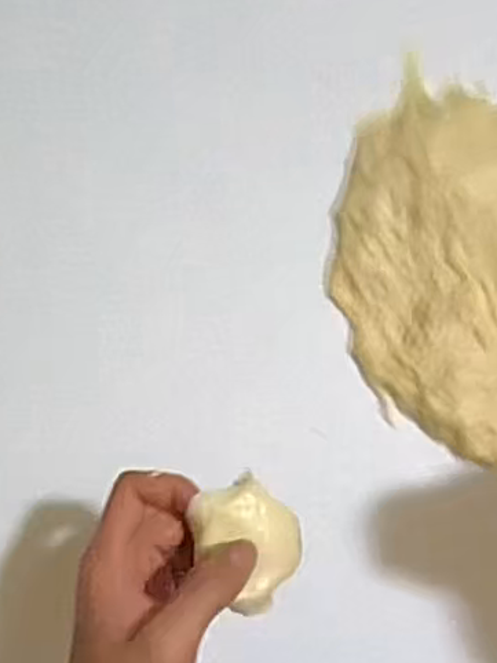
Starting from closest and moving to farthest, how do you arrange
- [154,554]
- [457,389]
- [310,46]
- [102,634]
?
[102,634] → [154,554] → [457,389] → [310,46]

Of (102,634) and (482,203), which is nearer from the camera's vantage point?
(102,634)

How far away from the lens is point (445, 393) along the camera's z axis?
574mm

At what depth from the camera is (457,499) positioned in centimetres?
59.9

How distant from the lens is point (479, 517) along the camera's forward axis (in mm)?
593

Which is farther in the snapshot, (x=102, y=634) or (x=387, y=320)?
(x=387, y=320)

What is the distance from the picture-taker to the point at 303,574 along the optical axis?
0.615 meters

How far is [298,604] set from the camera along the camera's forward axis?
23.96 inches

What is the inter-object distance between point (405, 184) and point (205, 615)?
325 mm

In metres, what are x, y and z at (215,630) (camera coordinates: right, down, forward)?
(-0.023, 0.212, 0.609)

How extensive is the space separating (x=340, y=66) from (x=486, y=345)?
0.389 metres

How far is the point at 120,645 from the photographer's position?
384mm

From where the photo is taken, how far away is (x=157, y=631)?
14.92 inches

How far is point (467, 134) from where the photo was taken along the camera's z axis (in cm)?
58.0

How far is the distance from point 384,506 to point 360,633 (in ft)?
0.292

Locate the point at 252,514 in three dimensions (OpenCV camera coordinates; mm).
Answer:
(2, 92, 432)

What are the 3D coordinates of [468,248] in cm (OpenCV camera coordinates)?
(14.4, -5.4, 58.0)

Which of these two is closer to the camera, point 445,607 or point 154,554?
point 154,554

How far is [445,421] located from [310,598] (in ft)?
0.521

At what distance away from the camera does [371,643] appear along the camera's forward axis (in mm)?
593

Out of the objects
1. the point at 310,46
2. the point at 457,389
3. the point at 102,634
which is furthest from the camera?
the point at 310,46

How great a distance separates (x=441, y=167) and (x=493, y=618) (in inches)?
11.85
